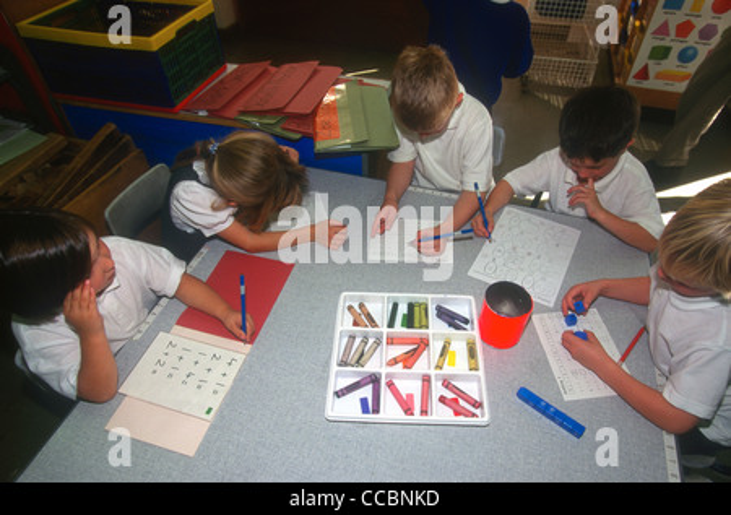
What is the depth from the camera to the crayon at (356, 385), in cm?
92.8
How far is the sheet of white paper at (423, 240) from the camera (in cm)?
126.6
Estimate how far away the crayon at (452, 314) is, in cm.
104.9
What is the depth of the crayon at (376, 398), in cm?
90.6
